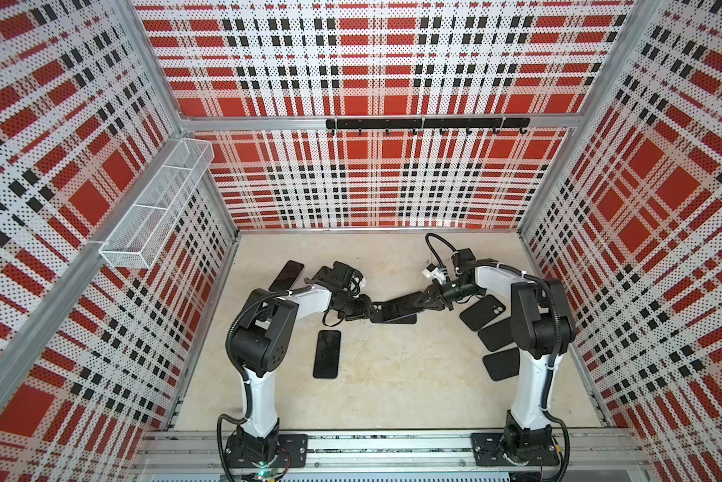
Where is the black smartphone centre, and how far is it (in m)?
(326, 366), 0.883 m
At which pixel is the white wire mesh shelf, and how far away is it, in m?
(136, 242), 0.692 m
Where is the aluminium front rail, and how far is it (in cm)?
(368, 462), 74.1 cm
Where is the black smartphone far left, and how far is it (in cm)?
(291, 270), 111.7 cm
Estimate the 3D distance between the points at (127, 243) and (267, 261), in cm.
49.3
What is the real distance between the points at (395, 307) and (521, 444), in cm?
55.2
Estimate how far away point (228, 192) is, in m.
1.125
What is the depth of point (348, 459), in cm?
74.1
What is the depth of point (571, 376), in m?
0.881
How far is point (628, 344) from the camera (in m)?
0.784
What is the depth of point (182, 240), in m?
0.952
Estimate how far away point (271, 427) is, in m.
0.654
